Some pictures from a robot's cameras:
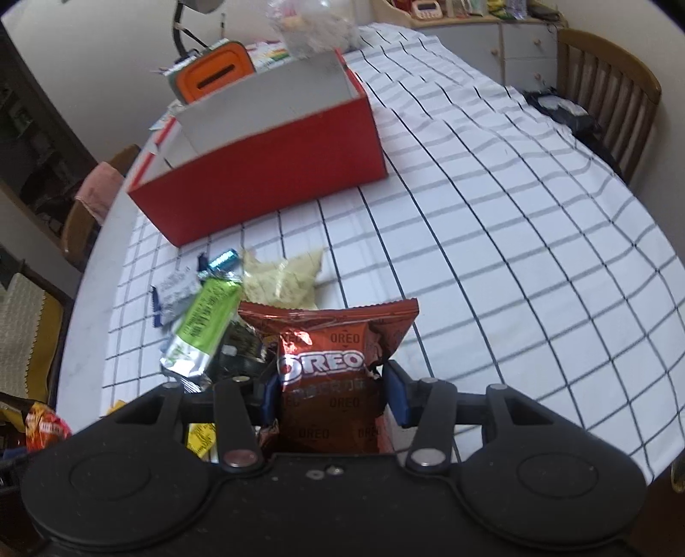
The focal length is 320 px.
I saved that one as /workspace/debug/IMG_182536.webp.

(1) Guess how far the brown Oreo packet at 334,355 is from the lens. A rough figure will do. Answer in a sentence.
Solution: Along the camera's viewing axis, the brown Oreo packet at 334,355 is 12 cm out.
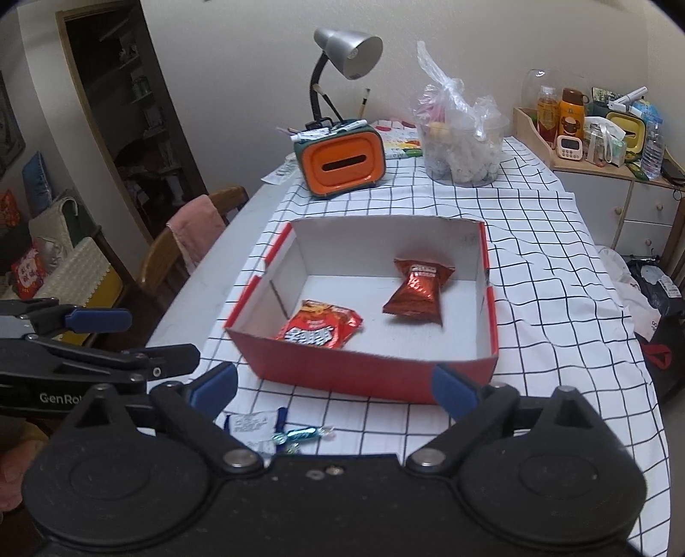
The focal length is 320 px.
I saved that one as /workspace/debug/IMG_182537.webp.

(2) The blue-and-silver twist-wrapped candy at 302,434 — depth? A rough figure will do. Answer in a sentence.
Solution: The camera depth at the blue-and-silver twist-wrapped candy at 302,434 is 32 cm.
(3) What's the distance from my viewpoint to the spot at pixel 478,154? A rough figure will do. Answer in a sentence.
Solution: In this image, the depth of the spot at pixel 478,154 is roughly 59 cm.
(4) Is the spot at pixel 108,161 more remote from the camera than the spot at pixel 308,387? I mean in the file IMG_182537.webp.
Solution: yes
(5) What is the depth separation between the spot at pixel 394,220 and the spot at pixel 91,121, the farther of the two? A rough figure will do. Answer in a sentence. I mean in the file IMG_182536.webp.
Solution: From the camera, the spot at pixel 91,121 is more distant than the spot at pixel 394,220 by 56 cm.
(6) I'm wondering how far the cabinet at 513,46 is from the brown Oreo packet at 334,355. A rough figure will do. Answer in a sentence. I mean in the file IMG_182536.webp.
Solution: In the real scene, the brown Oreo packet at 334,355 and the cabinet at 513,46 are separated by 109 cm, point to point.
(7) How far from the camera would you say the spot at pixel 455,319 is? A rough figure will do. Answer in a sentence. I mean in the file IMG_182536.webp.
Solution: The image puts the spot at pixel 455,319 at a depth of 23 cm.
